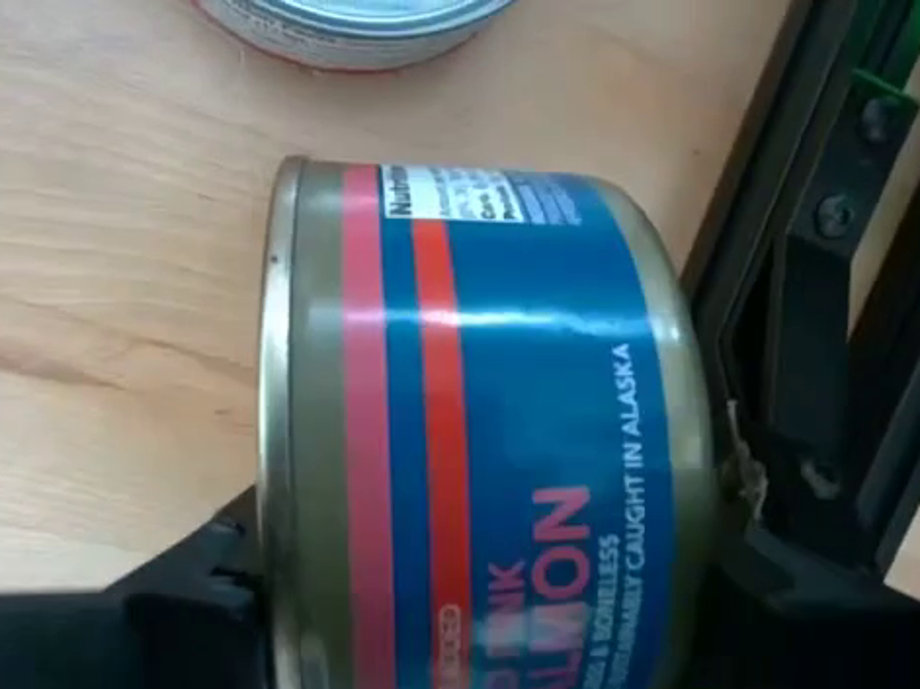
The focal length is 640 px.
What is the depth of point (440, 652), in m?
0.067
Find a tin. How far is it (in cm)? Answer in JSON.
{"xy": [338, 36], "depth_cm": 11.7}
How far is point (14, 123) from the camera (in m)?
0.121
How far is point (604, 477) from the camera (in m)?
0.067
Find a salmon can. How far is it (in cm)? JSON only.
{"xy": [491, 486], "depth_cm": 6.5}
